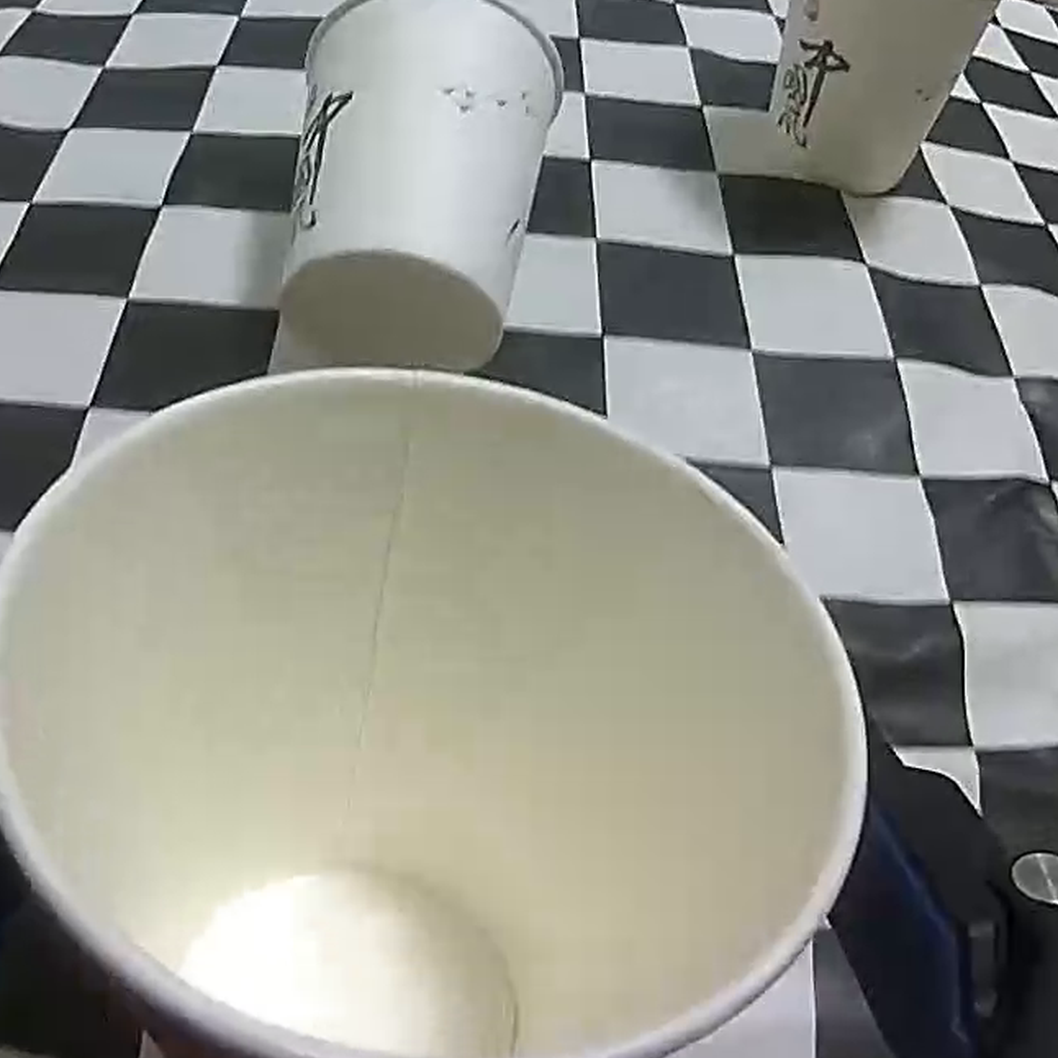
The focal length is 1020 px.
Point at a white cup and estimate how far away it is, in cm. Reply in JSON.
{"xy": [418, 174], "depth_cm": 22.9}
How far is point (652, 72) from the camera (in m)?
0.362
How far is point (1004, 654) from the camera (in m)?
0.216
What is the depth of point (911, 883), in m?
0.072
